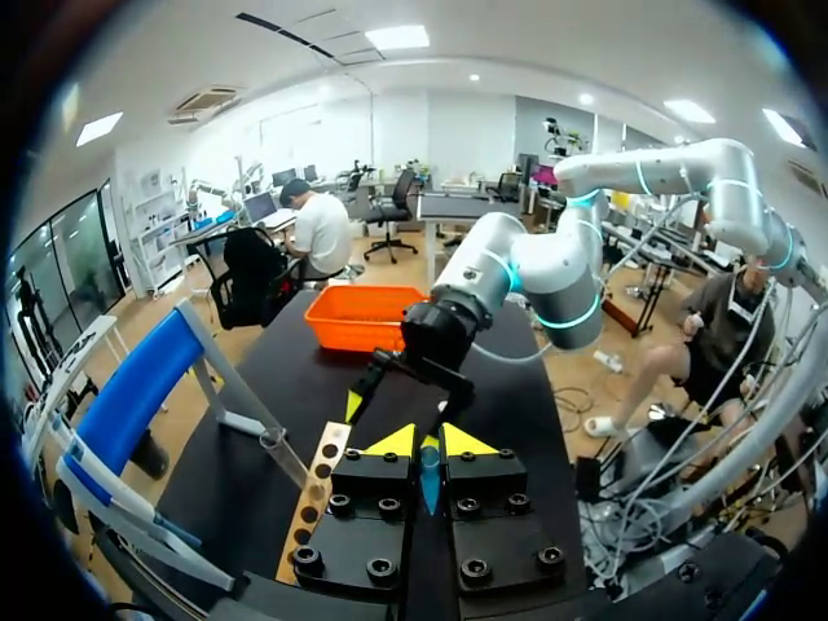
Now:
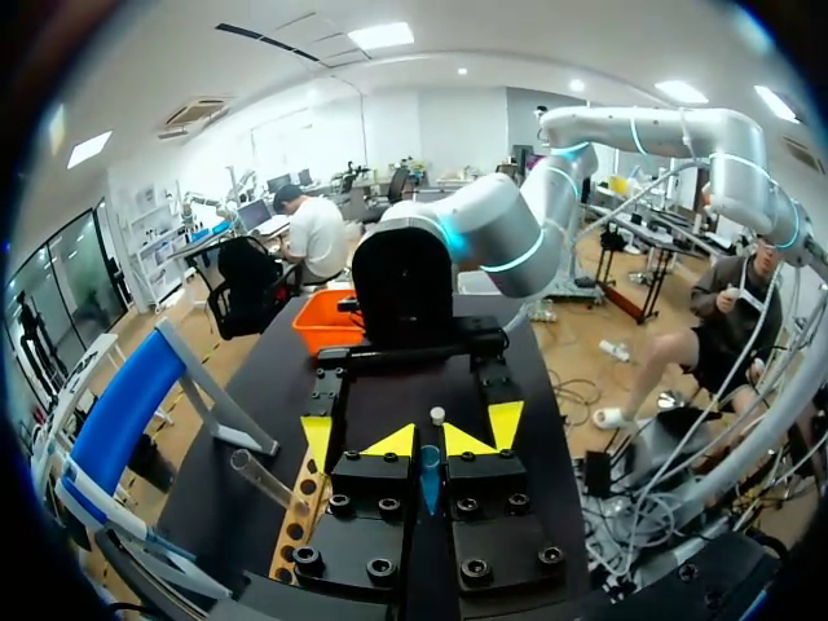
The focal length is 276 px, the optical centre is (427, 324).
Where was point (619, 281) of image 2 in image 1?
[615, 294]
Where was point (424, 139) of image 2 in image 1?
[432, 141]
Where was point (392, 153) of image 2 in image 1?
[399, 154]
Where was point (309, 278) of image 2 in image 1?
[312, 274]
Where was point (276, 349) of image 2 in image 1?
[283, 340]
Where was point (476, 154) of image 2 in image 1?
[481, 160]
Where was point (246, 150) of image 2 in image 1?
[253, 141]
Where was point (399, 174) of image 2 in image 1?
[405, 175]
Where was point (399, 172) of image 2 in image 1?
[405, 174]
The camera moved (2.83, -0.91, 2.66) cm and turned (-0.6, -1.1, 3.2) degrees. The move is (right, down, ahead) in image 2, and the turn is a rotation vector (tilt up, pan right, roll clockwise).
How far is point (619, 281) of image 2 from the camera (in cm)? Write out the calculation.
In image 1: (615, 294)
Lens distortion: too large to triangulate
Depth ≈ 243.1 cm
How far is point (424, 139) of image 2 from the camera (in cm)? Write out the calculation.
In image 1: (432, 141)
Lens distortion: too large to triangulate
Depth ≈ 410.4 cm
